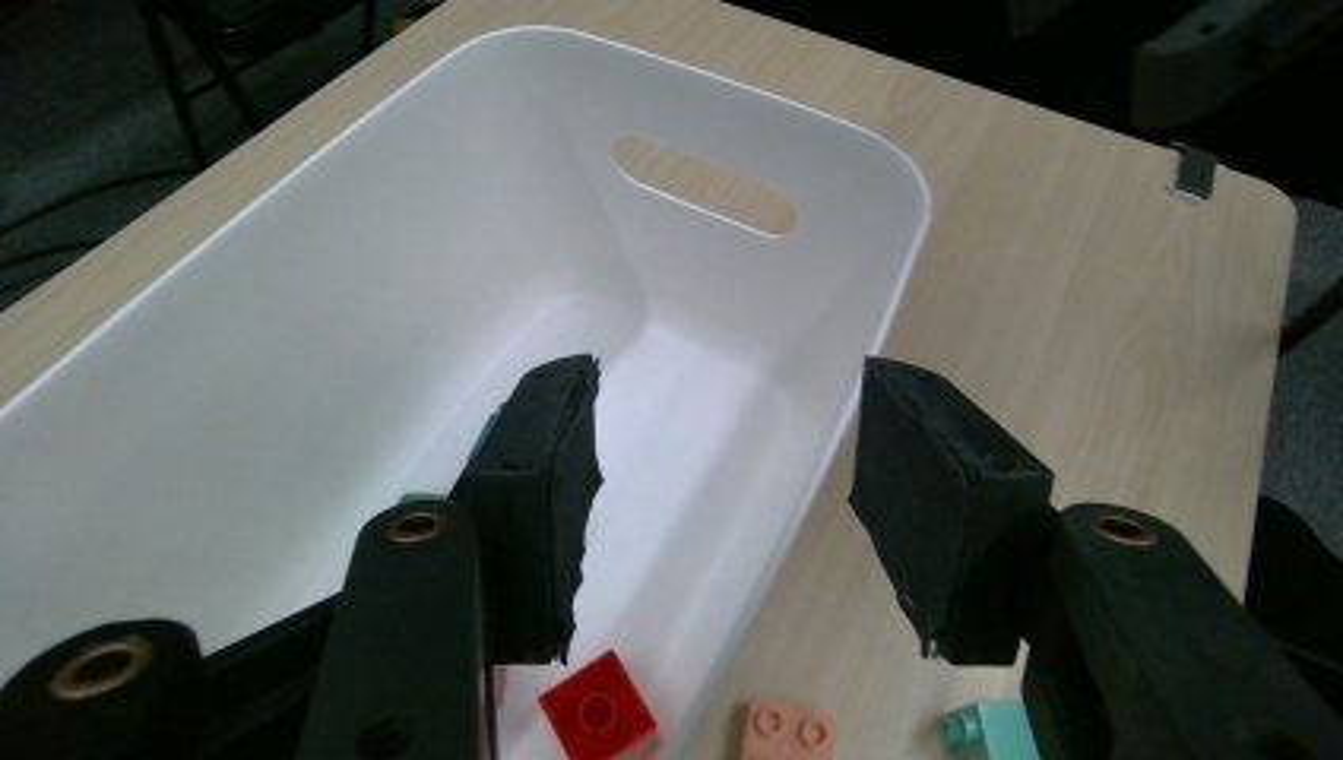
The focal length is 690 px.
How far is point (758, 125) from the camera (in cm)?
24.6
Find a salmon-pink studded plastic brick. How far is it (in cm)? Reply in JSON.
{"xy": [777, 723], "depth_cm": 24.9}
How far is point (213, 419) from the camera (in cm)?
22.1
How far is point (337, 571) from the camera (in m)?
0.286
